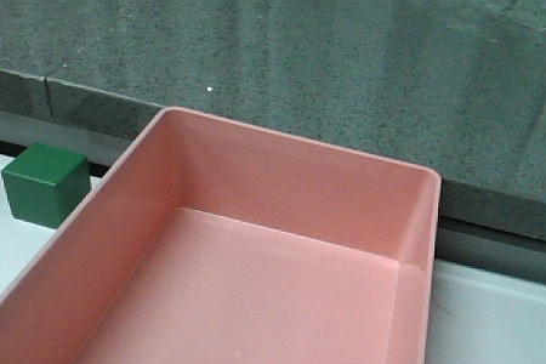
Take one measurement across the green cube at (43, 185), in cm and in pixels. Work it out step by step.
Real size ~ 6.8 cm
Endpoints: (33, 223), (54, 147)
Size in the image = sqrt((54 - 33)**2 + (223 - 147)**2) = 79 px
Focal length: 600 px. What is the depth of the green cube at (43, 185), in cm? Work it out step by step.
Distance from the camera = focal length * real size / size in the image = 600 * 6.8 / 79 = 51.6 cm
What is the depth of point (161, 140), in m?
0.49
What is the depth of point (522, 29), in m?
0.81
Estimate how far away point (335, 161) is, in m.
0.50
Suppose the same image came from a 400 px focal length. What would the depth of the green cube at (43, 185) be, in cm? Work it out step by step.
Distance from the camera = focal length * real size / size in the image = 400 * 6.8 / 79 = 34.4 cm
